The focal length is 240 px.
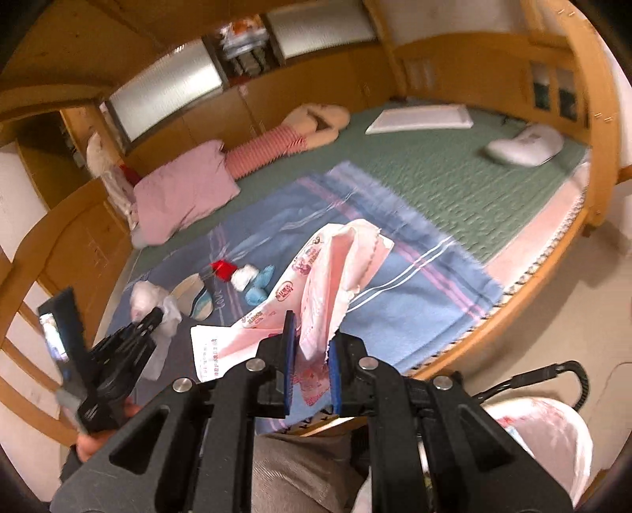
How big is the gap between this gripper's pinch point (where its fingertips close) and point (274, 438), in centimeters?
25.6

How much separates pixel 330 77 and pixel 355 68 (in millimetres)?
207

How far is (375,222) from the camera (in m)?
0.512

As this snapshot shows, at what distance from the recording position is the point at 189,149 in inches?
49.78

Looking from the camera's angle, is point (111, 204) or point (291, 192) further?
point (111, 204)

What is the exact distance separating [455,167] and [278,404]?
0.726 metres

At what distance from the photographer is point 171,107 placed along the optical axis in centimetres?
113.5

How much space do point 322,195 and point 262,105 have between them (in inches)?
39.44

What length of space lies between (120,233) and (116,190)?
0.259m

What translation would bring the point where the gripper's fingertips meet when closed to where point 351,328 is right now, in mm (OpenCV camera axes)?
(56, 73, 225)

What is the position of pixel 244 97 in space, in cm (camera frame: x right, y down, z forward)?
(-41.8, -95.6, 120.4)

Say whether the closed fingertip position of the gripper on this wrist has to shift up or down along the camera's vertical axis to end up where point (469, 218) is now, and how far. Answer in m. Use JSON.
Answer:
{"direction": "up", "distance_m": 0.115}

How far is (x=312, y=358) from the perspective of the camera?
0.107 meters

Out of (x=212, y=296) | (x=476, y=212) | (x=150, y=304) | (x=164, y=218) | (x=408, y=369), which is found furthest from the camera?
(x=164, y=218)

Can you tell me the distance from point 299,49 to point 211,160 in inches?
37.91

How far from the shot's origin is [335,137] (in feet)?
3.505

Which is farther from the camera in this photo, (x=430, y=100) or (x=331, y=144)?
(x=430, y=100)

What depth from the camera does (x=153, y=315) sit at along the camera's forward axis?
0.739ft

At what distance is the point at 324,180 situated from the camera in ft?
2.468

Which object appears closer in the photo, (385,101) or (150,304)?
(150,304)

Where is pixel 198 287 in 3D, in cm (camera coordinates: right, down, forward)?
(-23.9, 6.5, 46.3)

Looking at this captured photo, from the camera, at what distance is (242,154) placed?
1089mm

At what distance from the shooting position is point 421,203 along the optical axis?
0.514m

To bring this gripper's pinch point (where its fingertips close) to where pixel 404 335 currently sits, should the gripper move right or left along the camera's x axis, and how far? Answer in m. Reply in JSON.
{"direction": "right", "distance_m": 0.128}

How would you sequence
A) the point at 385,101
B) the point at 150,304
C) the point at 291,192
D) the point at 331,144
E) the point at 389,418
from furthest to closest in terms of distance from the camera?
the point at 385,101 → the point at 331,144 → the point at 291,192 → the point at 150,304 → the point at 389,418

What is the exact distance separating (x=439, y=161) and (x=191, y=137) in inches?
53.15

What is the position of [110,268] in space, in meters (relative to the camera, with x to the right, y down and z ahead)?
(-0.868, 0.052, 0.775)
